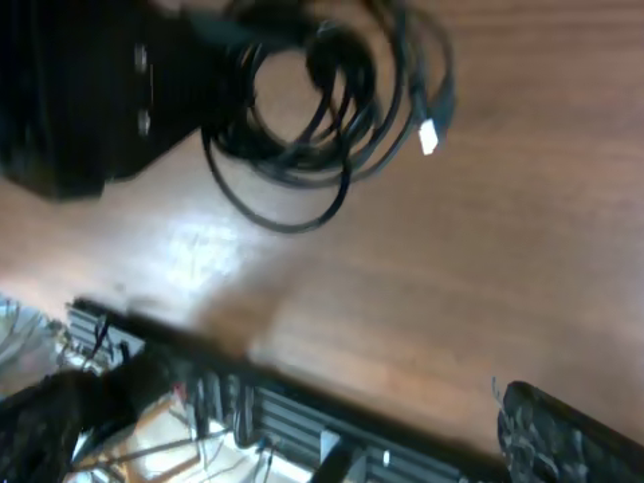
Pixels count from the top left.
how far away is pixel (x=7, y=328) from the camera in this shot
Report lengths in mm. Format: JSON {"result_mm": 2300}
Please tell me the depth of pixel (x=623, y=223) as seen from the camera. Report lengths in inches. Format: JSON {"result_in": 10.5}
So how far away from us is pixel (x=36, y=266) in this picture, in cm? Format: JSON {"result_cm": 65.0}
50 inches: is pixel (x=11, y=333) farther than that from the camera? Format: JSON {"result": true}
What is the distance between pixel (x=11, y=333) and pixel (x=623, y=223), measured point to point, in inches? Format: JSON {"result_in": 112.9}
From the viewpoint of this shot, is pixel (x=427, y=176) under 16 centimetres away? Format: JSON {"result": false}
